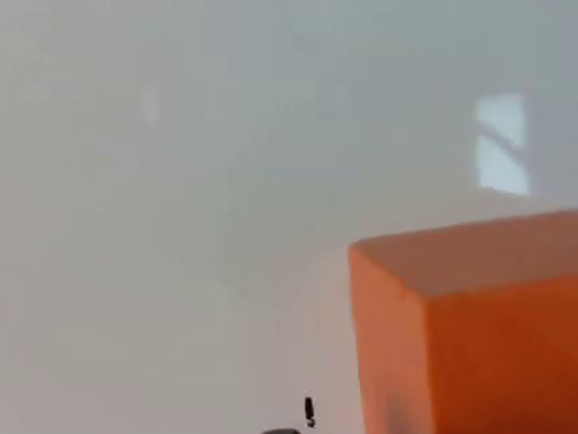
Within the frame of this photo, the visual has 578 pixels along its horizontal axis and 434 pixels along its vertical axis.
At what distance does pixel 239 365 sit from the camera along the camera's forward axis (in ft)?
0.547

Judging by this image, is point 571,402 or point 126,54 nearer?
point 571,402

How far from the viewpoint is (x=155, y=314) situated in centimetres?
16.4

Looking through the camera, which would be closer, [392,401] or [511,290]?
[511,290]

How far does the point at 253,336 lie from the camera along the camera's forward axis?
0.547ft

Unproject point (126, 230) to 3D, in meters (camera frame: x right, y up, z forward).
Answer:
(-0.031, -0.003, 0.162)

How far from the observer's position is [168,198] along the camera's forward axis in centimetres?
16.3

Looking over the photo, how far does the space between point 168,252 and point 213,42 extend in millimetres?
41

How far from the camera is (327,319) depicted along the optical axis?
16.9cm

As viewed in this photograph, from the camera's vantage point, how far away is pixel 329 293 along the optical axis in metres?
0.168

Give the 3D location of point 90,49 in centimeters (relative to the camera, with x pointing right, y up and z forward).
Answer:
(-3.6, 3.1, 16.0)

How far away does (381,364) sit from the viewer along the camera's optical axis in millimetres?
143

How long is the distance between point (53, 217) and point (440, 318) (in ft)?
0.269

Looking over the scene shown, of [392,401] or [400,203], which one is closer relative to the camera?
[392,401]

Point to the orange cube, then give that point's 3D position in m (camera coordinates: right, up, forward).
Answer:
[559, 386], at (0.037, -0.023, 0.113)

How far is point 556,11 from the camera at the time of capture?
173mm

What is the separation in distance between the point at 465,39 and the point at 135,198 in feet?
0.238

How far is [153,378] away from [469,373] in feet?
0.242
